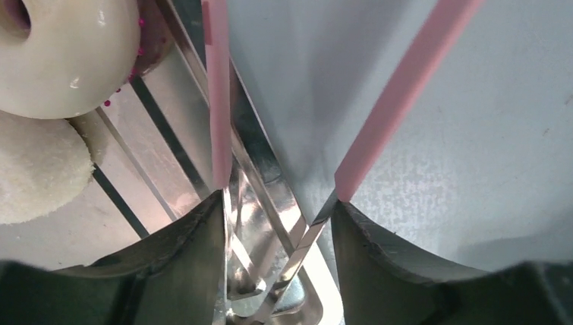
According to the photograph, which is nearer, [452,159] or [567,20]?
[567,20]

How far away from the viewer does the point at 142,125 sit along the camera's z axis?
0.145m

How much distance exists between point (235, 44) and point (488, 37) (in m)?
0.097

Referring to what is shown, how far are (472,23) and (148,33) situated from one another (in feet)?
0.406

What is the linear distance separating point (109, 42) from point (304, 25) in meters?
0.068

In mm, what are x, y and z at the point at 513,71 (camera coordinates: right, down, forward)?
(91, -36, 130)

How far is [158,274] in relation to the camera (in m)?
0.068

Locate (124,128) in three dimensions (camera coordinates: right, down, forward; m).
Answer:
(-0.073, -0.015, 0.146)

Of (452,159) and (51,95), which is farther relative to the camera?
(452,159)

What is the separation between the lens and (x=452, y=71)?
0.429 ft

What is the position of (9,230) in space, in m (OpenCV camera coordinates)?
(-0.154, 0.038, 0.178)

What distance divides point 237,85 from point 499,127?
4.49 inches

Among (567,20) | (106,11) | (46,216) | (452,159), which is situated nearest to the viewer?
(106,11)

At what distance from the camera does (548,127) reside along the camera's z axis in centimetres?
14.1

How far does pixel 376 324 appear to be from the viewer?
78 mm

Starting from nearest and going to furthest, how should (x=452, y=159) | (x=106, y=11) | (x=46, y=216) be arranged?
1. (x=106, y=11)
2. (x=452, y=159)
3. (x=46, y=216)

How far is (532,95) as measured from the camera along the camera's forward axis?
134 mm

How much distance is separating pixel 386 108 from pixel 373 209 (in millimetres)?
54

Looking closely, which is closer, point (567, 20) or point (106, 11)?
point (106, 11)

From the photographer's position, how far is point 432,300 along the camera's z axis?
0.050 metres

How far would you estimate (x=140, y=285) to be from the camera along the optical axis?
0.196 feet

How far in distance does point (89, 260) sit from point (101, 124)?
91 mm

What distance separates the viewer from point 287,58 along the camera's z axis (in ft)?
0.427
